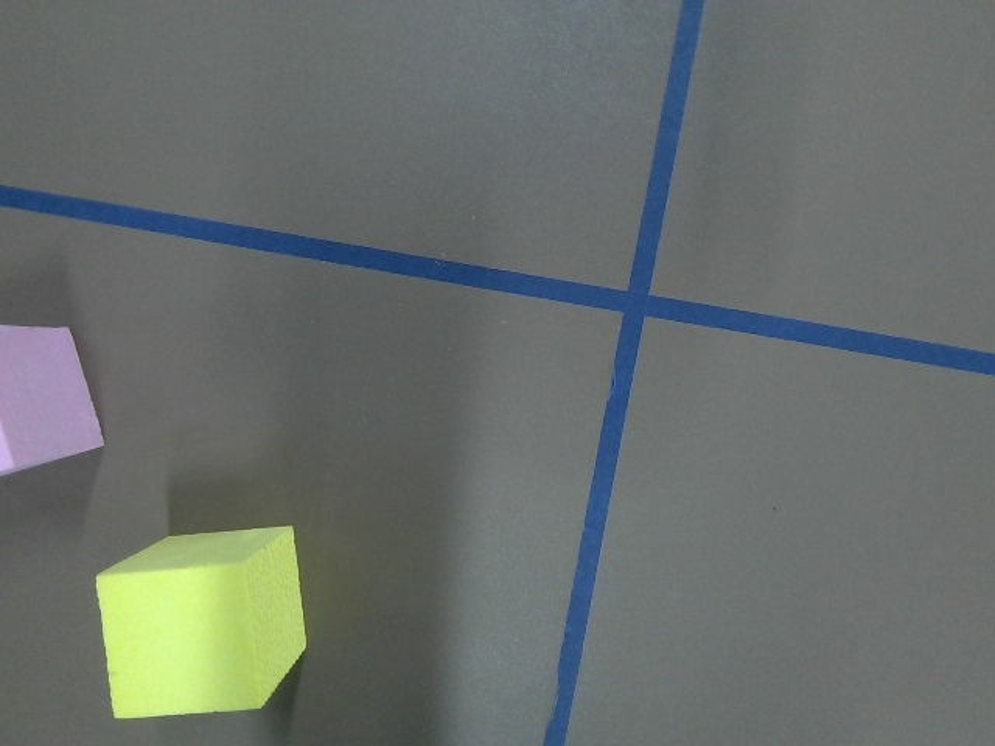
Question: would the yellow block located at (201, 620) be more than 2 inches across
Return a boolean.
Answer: true

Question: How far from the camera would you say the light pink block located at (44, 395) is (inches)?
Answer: around 12.5 inches

